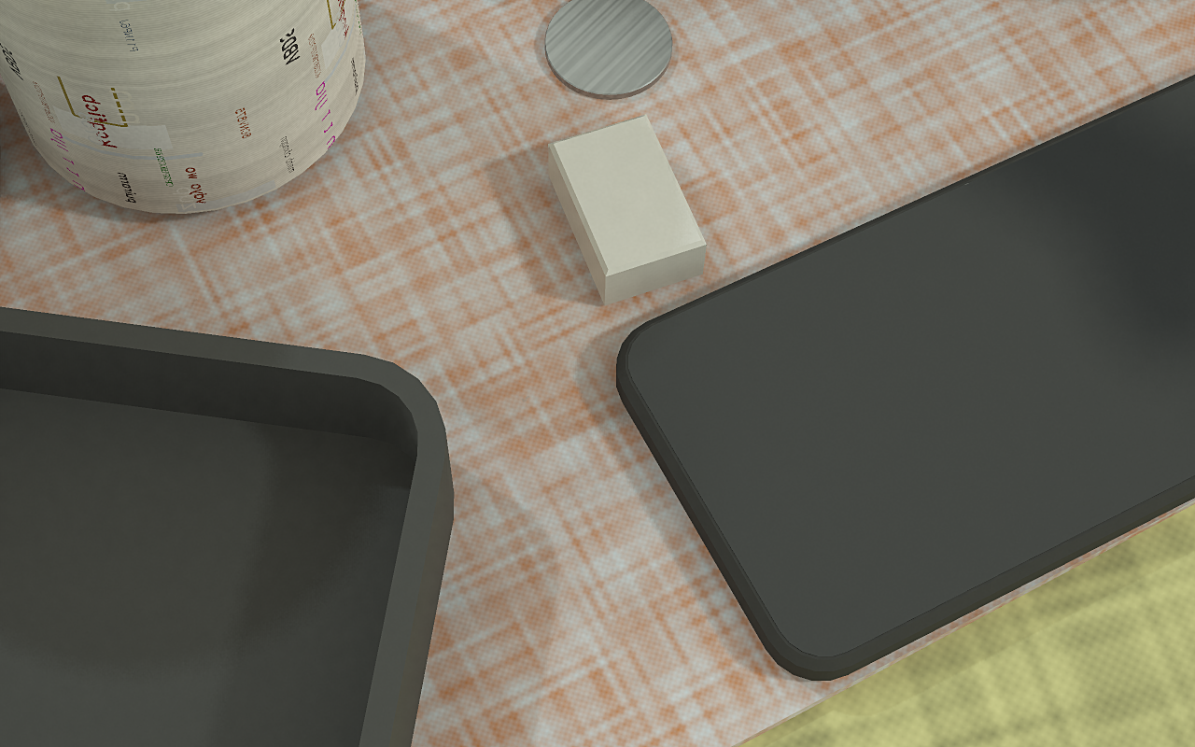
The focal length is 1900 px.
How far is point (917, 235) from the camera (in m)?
0.35
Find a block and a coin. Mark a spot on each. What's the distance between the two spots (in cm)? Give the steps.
Block: at (625, 209), depth ≈ 34.4 cm
Coin: at (608, 47), depth ≈ 37.3 cm
Gap across the image ≈ 3.5 cm
Depth gap = 37.3 - 34.4 = 2.9 cm
Total distance = √(gap across the image² + depth gap²) = √(3.5² + 2.9²) = 4.5 cm
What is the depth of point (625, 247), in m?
0.34
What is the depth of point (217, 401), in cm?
32.8
